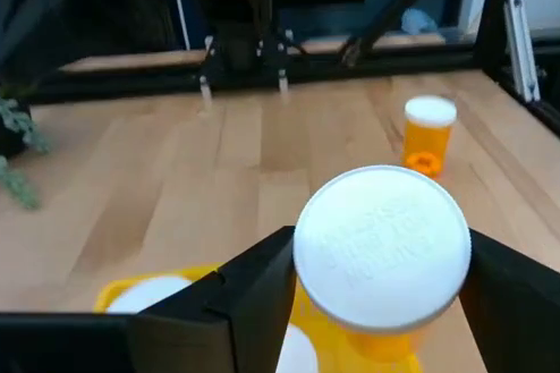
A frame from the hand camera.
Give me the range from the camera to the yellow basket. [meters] 0.228
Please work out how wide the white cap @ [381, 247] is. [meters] 0.044
